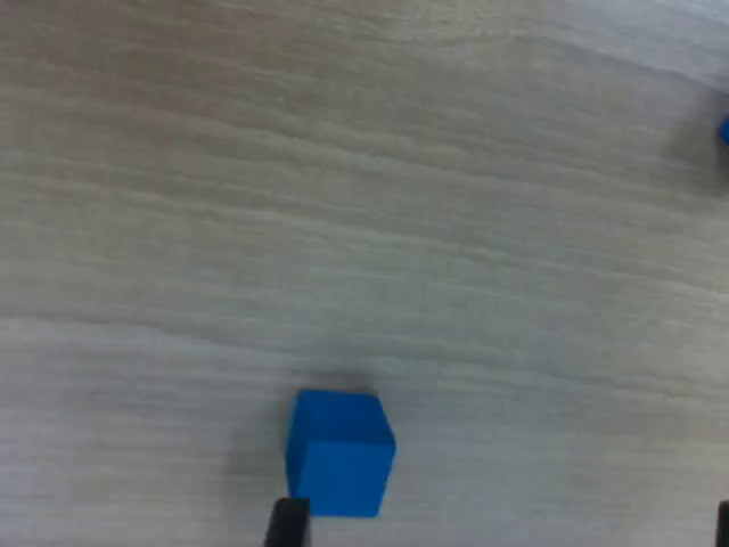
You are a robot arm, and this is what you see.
Camera distance of the point at <221, 233>? (Unit: m)
0.19
Please give distance of the point at <182, 38> from the point at <25, 205>. (Unit: m)
0.06
In the actual world, the point at <34, 17> is how far from the point at <90, 362>? (Unit: m)
0.09
Who's farther from the camera here, the point at <90, 362> or the point at <34, 17>?
point at <90, 362>
quick check: the point at <419, 220> or the point at <182, 38> closer to cam?
point at <182, 38>
Guess how far the point at <25, 205> is from the lens. (Unit: m)
0.17
